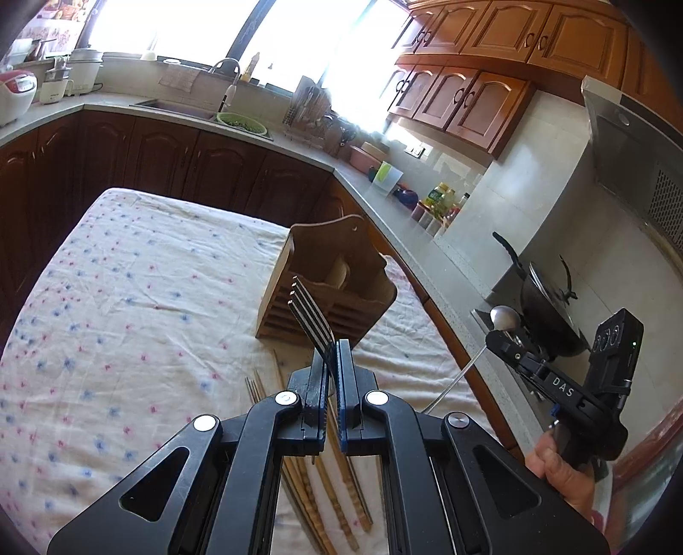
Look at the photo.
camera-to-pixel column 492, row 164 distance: 83.7 cm.
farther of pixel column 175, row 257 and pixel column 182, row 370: Pixel column 175, row 257.
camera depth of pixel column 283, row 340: 35.8 cm.
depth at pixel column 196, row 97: 119.9 cm.
